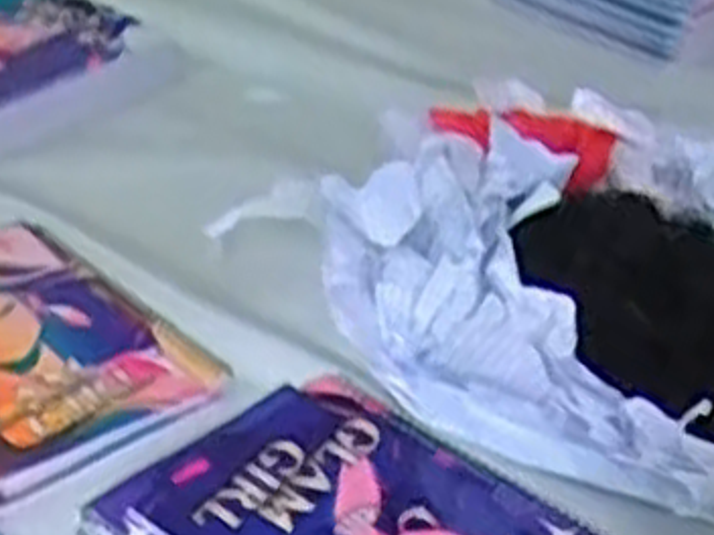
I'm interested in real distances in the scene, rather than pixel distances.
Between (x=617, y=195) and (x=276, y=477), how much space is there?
28.8cm

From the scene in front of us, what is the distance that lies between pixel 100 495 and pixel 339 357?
0.576ft

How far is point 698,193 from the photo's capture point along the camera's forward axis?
2.748 ft

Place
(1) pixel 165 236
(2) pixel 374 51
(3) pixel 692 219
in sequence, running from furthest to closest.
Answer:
(2) pixel 374 51
(1) pixel 165 236
(3) pixel 692 219

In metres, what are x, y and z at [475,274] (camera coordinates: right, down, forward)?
(0.061, 0.004, 0.729)

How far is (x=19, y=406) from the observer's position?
2.409 ft

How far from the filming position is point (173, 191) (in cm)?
102.5

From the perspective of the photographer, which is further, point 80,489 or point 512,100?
point 512,100

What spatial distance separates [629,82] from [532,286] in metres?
0.554

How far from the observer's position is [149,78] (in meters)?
1.049

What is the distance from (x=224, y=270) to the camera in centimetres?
91.0

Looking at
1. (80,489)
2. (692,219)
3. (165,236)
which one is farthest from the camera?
(165,236)

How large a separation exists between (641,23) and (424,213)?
463 mm

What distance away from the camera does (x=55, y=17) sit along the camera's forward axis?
1092 mm

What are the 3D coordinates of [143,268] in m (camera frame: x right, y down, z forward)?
(-0.132, 0.001, 0.876)

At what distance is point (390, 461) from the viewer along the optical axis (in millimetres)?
723

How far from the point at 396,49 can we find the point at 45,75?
0.314 m

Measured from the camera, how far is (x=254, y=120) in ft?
3.451

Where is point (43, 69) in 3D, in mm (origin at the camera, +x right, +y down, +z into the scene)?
(-228, -144, 1040)

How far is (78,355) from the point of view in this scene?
2.539 feet

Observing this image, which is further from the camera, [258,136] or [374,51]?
[374,51]

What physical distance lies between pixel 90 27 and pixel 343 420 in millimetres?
462

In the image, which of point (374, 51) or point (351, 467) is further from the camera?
point (374, 51)
